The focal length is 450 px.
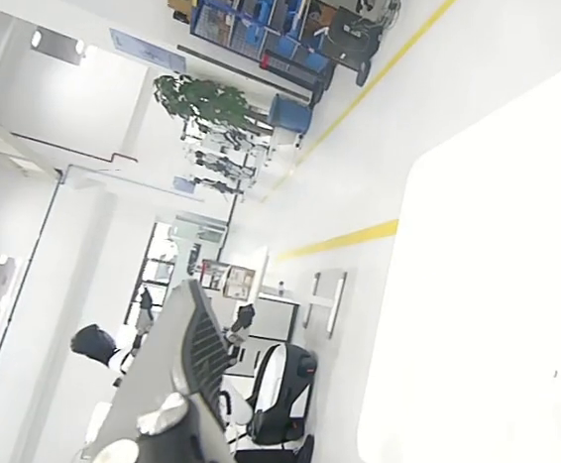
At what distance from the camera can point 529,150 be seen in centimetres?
52.2

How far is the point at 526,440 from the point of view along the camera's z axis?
15.86 inches

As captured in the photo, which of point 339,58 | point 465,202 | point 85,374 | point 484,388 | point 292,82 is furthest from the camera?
point 85,374

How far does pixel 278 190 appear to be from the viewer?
20.878 feet

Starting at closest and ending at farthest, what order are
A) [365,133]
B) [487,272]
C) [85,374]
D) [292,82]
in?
[487,272]
[365,133]
[292,82]
[85,374]

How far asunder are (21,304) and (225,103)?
12.011 feet

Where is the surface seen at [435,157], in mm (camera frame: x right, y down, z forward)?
(292, -142, 797)

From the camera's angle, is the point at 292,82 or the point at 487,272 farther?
the point at 292,82

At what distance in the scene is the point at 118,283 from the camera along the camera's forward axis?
6.982 m

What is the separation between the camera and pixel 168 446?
0.084 meters

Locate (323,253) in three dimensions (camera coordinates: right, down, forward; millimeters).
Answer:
(400, 189, 3849)

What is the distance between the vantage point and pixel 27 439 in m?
6.562

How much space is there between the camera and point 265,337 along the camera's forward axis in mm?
3933

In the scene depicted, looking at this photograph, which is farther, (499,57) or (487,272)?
(499,57)

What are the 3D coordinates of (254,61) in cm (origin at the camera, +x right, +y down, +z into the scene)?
(-21.2, -187.6, 529.4)

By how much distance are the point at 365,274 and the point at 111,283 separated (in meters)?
4.947

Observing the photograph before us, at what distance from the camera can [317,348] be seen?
3375 mm

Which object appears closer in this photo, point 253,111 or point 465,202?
point 465,202

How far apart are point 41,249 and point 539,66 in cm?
669.1

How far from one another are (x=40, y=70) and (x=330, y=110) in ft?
13.546

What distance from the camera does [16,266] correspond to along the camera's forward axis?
22.993 feet

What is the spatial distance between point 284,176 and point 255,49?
169.1 cm

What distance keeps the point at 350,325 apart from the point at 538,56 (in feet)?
6.338
